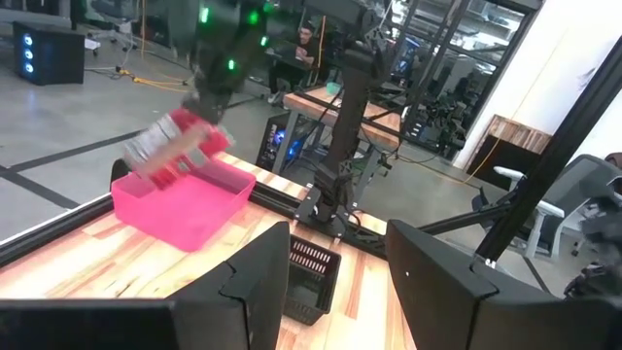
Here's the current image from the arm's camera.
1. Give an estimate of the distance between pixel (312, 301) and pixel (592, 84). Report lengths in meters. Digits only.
0.6
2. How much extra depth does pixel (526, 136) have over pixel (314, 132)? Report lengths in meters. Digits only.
1.0
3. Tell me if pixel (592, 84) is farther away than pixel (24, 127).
No
